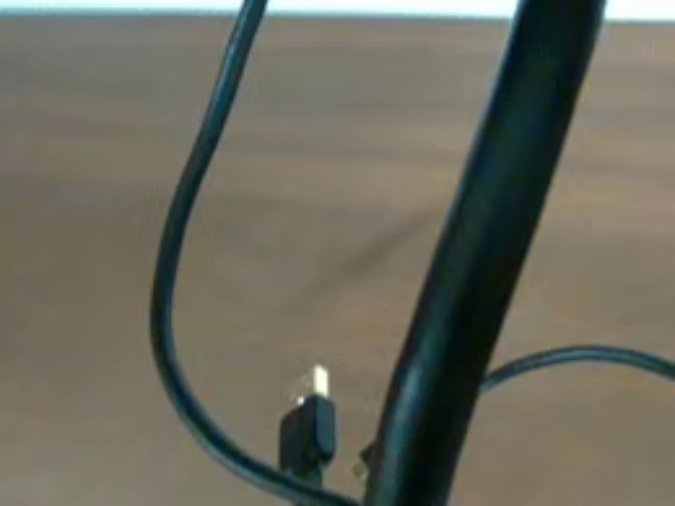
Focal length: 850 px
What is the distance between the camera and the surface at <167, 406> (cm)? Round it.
Approx. 53 cm.

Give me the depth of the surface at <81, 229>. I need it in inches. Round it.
Approx. 24 in.

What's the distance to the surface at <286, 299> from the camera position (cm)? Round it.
Approx. 53 cm.

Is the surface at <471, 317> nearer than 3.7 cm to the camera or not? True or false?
False.

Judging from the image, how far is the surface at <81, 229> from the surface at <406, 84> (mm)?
Approx. 252 mm.

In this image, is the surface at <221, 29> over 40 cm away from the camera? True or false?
True.

